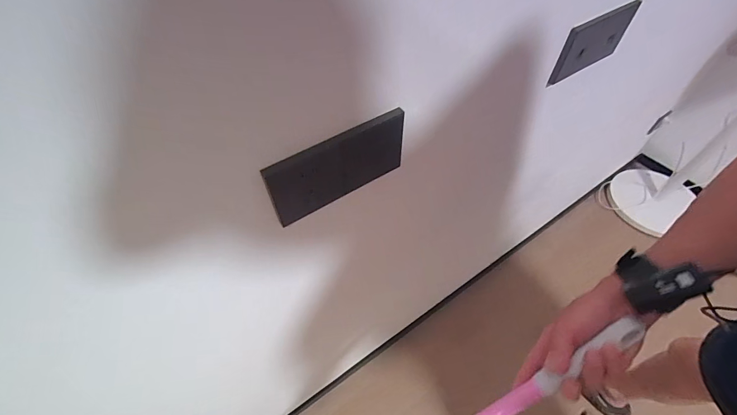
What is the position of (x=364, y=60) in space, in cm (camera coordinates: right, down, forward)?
(-0.5, -16.7, 38.6)

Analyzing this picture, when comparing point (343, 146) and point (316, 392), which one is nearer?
point (343, 146)

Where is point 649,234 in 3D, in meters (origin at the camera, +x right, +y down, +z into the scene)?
(1.222, 0.118, 1.483)

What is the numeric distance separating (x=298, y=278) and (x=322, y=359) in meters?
0.298

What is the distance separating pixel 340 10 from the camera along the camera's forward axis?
310 mm

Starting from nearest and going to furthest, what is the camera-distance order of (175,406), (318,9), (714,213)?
(318,9)
(714,213)
(175,406)

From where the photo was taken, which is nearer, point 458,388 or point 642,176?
point 458,388

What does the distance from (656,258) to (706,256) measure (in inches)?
1.63

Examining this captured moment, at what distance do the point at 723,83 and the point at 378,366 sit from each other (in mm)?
1668

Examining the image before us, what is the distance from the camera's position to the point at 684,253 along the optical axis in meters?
0.373

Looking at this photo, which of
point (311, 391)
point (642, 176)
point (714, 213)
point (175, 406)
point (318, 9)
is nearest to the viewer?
point (318, 9)

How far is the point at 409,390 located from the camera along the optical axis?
1.116 m

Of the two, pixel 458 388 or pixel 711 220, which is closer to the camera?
pixel 711 220

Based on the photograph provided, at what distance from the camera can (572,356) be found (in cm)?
39.8

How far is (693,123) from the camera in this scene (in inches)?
54.26

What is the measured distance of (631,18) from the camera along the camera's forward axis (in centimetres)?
58.2

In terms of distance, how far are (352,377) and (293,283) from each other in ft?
1.273

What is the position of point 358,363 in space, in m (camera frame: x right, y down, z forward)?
(-0.034, 0.514, 1.125)

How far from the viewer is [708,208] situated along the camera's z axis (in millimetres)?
373

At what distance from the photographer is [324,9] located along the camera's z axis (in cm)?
30.3

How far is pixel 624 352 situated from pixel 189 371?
1.005 m

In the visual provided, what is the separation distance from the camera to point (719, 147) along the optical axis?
134.0 centimetres

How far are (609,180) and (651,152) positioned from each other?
21.0cm
